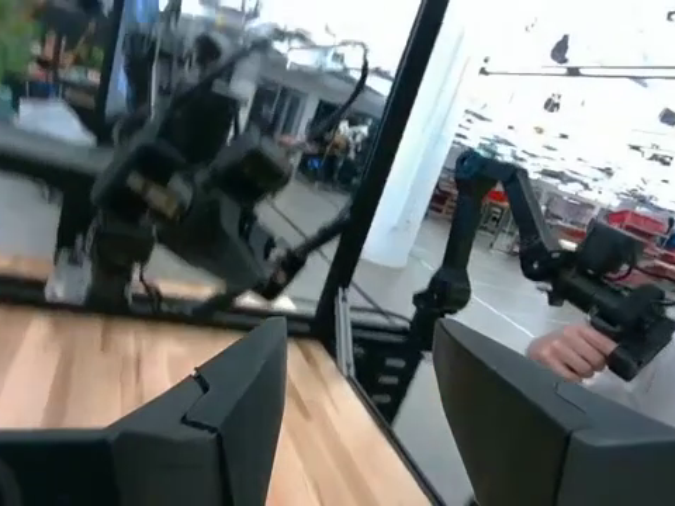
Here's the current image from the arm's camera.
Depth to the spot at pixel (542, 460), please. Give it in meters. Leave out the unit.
0.064

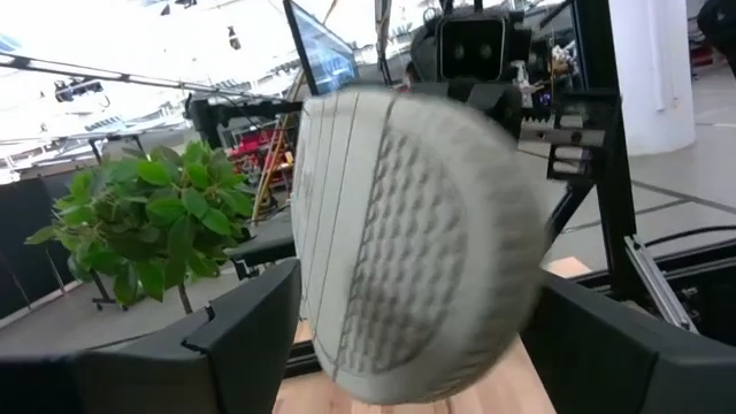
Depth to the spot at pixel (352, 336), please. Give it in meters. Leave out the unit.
0.105

